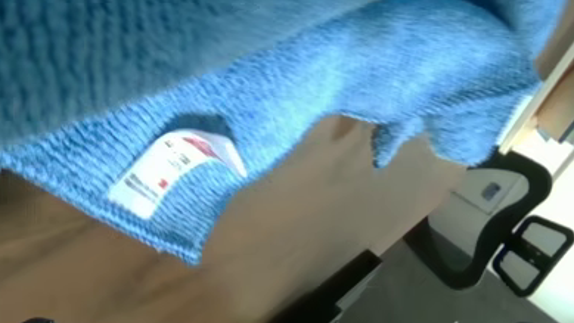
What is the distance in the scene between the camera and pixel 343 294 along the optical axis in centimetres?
45.9

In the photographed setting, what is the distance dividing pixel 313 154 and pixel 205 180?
3.45 inches

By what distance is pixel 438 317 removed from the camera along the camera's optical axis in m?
3.25

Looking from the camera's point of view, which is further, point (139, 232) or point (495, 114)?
point (495, 114)

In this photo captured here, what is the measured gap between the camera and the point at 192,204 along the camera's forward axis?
0.15 meters

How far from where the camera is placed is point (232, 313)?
0.28 metres

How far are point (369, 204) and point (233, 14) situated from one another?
0.33 metres

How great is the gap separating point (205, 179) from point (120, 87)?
0.08 m

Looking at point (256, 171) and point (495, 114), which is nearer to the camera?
point (256, 171)

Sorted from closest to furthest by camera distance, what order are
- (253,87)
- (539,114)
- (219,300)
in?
(253,87) < (219,300) < (539,114)

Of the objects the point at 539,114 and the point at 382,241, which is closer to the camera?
the point at 382,241

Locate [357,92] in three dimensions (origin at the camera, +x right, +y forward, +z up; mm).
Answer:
(22, 150, 21)

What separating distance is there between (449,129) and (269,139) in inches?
3.49

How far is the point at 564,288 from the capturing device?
297.4 cm

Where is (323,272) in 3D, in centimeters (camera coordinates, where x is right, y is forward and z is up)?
(3.2, 41.6, -9.6)

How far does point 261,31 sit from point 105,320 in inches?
5.17

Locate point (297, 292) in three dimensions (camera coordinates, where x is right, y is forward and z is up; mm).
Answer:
(8, 382, -105)

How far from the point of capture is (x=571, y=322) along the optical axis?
9.649ft

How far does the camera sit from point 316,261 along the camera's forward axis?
370 mm

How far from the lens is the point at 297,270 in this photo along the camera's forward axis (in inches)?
13.36

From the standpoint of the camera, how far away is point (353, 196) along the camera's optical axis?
0.33m

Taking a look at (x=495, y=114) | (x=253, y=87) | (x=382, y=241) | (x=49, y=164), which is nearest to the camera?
(x=49, y=164)
